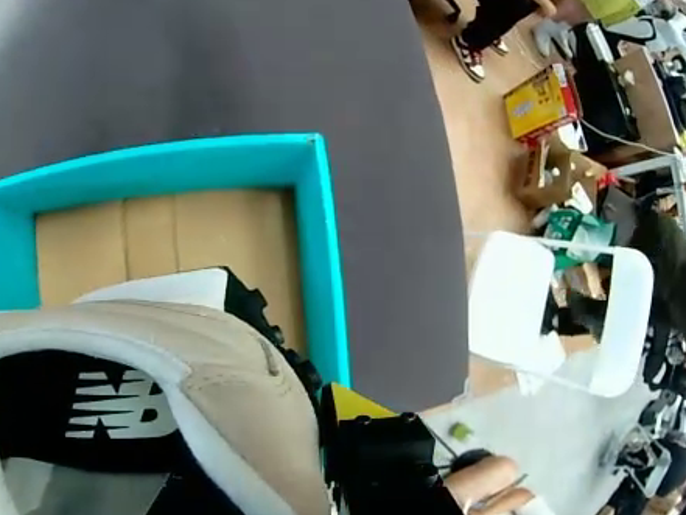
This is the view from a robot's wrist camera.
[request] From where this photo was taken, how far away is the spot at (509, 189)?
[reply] about 1.43 meters
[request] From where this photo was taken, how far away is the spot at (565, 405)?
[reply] about 1.60 meters
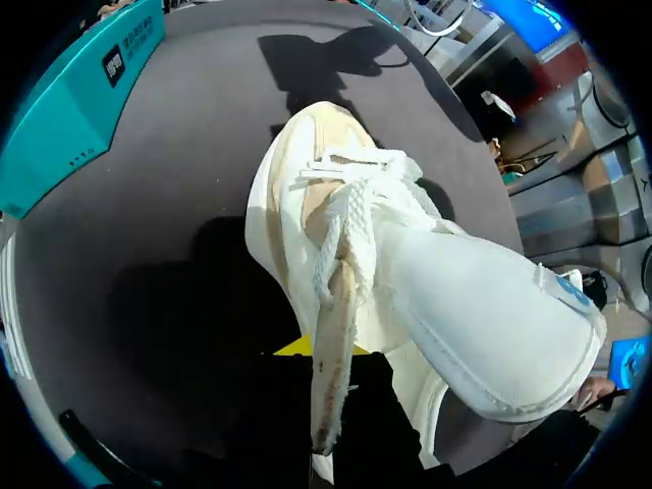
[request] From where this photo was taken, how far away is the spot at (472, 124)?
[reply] about 0.32 meters
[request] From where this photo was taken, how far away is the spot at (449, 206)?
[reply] about 0.24 meters
